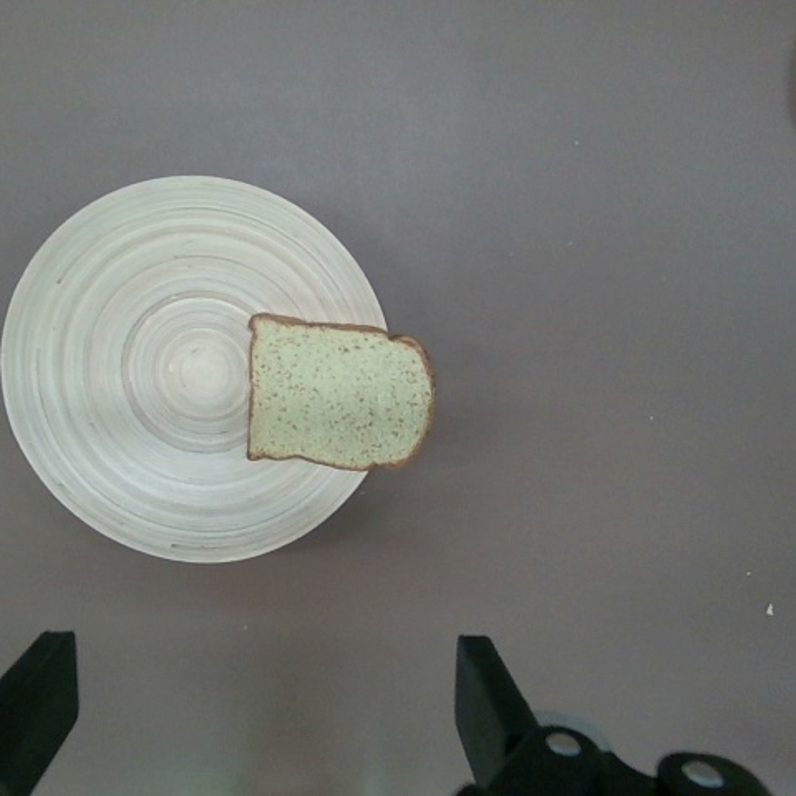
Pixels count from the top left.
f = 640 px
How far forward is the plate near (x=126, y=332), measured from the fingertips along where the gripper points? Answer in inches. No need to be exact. 14 inches.
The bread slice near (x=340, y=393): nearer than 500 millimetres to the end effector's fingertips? Yes.
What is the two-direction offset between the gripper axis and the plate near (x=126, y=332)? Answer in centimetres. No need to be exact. 14 centimetres to the left, 9 centimetres up.
